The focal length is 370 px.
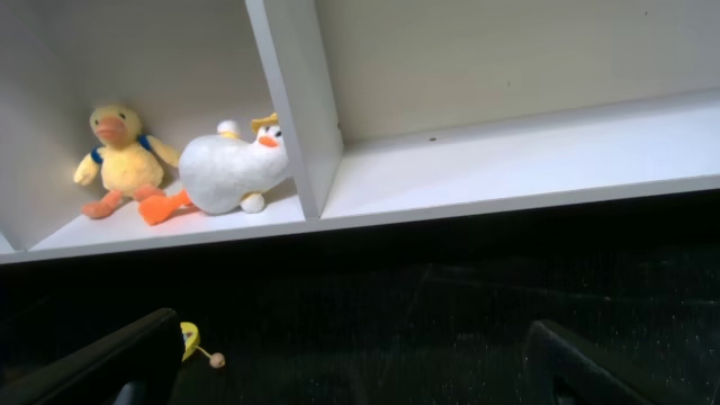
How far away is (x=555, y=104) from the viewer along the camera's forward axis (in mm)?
459

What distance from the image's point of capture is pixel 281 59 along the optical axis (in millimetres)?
273

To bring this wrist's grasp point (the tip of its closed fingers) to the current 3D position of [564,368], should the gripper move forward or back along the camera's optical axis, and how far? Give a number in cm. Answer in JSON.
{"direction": "back", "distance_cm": 1.8}

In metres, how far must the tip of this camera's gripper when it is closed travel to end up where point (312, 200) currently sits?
0.222

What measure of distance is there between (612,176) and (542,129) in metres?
0.133

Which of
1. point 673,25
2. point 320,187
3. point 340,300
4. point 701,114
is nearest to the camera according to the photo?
point 320,187

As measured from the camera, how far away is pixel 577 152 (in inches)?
13.65

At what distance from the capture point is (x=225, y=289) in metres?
0.406

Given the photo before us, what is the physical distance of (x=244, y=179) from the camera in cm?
34.1

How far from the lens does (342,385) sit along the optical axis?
10.84 inches

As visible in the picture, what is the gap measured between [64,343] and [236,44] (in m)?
0.374

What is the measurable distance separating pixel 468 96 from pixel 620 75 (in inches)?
7.03

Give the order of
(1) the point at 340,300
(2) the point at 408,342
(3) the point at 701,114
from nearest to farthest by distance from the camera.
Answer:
(2) the point at 408,342
(1) the point at 340,300
(3) the point at 701,114

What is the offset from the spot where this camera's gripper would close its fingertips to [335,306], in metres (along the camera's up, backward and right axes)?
(-0.065, -0.251, -0.021)

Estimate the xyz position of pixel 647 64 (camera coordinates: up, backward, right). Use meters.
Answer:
(0.167, -0.432, 0.342)

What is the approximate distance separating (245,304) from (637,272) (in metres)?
0.365

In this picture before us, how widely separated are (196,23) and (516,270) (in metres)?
0.440

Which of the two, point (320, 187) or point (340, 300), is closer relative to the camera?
point (320, 187)

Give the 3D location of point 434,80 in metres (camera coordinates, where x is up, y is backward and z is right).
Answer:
(0.155, -0.455, 0.095)

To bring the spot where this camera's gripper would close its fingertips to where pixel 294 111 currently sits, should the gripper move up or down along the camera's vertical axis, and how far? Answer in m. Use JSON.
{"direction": "up", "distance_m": 0.104}

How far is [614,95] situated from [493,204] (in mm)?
289

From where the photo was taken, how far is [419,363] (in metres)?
0.278

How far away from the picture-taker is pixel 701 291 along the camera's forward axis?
287mm

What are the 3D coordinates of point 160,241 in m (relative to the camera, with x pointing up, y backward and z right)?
(-0.033, -0.349, -0.188)

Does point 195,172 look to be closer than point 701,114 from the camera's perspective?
Yes

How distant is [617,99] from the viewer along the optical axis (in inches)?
17.78
